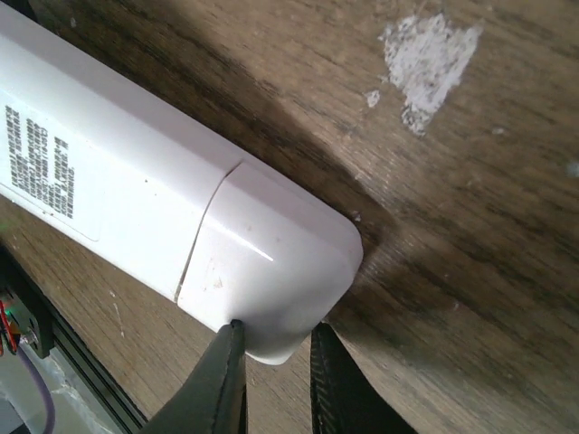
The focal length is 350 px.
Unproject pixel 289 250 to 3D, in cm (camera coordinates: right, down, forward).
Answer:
(0.0, 0.7, 7.7)

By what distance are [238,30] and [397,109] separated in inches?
1.73

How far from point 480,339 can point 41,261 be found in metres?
0.270

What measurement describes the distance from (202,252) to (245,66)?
47mm

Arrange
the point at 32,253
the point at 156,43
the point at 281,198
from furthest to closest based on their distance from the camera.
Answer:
the point at 32,253 → the point at 156,43 → the point at 281,198

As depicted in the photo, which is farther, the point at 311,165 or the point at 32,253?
the point at 32,253

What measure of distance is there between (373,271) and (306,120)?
0.040 m

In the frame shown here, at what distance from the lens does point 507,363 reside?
0.248 ft

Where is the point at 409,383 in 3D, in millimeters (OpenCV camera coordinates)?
(32, 44, 93)

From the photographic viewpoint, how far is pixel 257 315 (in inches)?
3.47

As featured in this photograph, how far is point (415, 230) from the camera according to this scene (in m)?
0.077

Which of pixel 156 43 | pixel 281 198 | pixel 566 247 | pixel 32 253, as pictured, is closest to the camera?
pixel 566 247

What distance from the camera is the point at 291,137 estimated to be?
8.7cm

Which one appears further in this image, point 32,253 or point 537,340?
point 32,253

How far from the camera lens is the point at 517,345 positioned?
7.3 centimetres

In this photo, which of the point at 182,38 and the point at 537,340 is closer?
the point at 537,340

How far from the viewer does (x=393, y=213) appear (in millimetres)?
79

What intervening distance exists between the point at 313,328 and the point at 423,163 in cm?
4.7

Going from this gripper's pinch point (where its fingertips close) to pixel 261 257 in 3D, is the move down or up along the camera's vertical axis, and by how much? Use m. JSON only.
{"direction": "up", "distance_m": 0.025}

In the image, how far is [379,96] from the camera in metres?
0.071

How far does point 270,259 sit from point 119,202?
0.138ft

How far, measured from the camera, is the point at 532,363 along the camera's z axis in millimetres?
72

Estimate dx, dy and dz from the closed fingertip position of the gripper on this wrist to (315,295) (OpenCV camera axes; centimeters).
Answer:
(0.5, -1.7, -1.4)

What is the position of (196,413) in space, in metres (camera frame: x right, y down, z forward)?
(-0.014, 0.030, 0.054)

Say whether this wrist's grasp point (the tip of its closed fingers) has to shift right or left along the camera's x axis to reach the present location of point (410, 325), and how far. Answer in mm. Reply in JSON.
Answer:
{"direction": "right", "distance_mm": 29}

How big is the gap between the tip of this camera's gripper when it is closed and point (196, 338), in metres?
0.072

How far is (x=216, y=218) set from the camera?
79 mm
